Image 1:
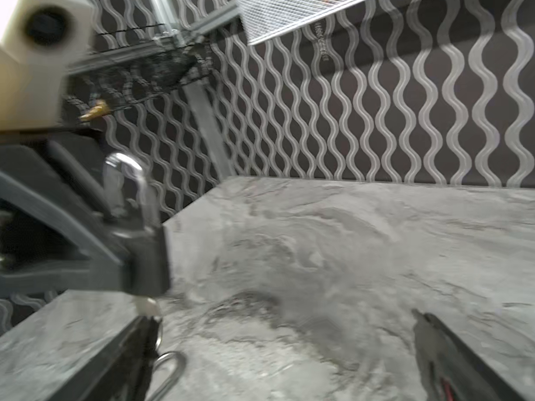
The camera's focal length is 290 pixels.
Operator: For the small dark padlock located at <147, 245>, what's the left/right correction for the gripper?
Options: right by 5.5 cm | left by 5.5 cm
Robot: left by 5.5 cm
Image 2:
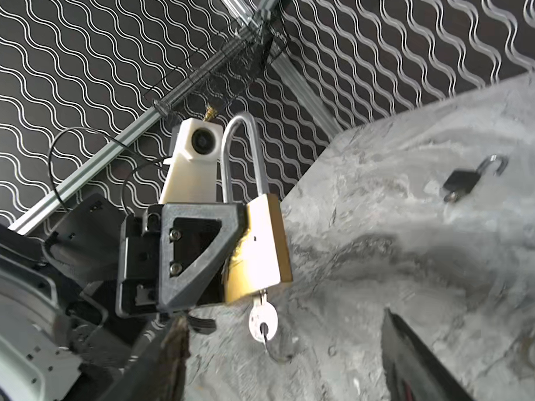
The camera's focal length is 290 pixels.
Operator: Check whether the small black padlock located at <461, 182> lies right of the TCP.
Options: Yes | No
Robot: Yes
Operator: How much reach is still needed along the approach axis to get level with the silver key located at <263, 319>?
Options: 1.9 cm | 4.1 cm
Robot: 4.1 cm
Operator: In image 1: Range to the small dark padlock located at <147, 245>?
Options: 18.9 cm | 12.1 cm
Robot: 12.1 cm
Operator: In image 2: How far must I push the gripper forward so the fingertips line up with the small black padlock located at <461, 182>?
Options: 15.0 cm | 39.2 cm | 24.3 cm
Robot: 24.3 cm
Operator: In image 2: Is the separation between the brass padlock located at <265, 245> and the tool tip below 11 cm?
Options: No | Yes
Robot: Yes
